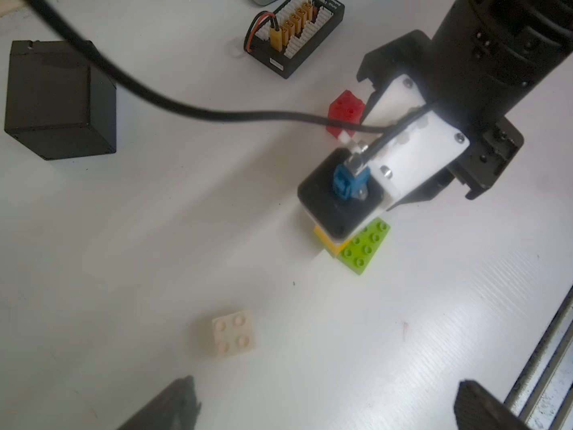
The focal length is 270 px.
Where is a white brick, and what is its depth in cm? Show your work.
Pixel: (233, 337)
Edge pixels: (213, 338), (252, 330)
Apparent span = sqrt((252 - 213)**2 + (338 - 330)**2) = 40 px
True span ~ 3.2 cm
Distance = focal length * true span / apparent span = 270 * 3.2 / 40 = 21.6 cm
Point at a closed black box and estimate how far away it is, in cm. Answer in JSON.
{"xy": [57, 101], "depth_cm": 25.3}
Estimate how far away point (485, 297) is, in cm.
30.1
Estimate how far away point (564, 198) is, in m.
0.354
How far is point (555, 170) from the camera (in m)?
0.366
